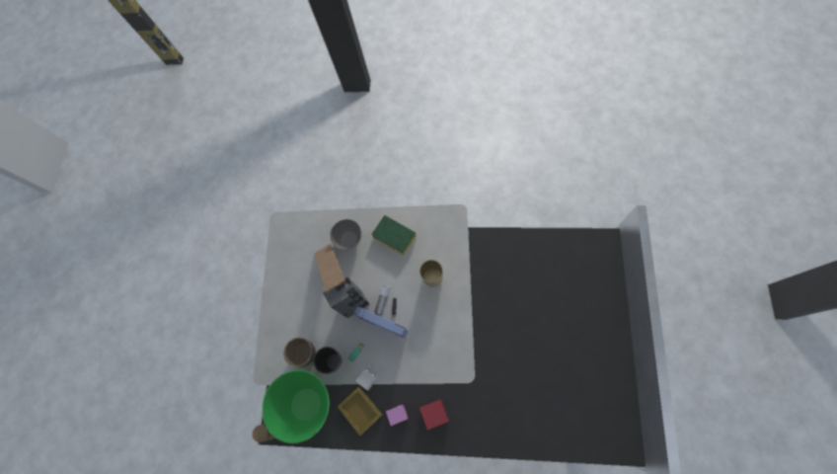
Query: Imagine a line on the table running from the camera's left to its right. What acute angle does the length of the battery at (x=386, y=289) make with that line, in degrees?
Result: 74 deg
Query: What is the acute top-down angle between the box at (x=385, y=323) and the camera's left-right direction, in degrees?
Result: 24 deg
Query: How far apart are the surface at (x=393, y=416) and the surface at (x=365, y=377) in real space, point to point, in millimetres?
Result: 109 mm
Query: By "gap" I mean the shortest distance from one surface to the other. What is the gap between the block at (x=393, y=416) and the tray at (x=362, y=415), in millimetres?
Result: 16 mm
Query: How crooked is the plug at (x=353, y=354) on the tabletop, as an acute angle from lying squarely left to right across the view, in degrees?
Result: 53 deg
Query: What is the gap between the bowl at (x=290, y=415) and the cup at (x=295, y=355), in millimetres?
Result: 16 mm
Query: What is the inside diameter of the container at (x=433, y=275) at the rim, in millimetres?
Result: 53 mm
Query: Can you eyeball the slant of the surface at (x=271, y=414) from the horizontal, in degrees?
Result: 63 deg
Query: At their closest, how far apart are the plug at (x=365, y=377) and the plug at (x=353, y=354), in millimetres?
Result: 32 mm
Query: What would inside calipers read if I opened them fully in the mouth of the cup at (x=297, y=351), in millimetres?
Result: 62 mm
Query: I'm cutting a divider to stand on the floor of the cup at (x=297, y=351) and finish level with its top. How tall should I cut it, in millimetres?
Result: 48 mm
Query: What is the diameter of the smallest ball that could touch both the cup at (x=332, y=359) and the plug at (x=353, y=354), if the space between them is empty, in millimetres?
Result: 13 mm
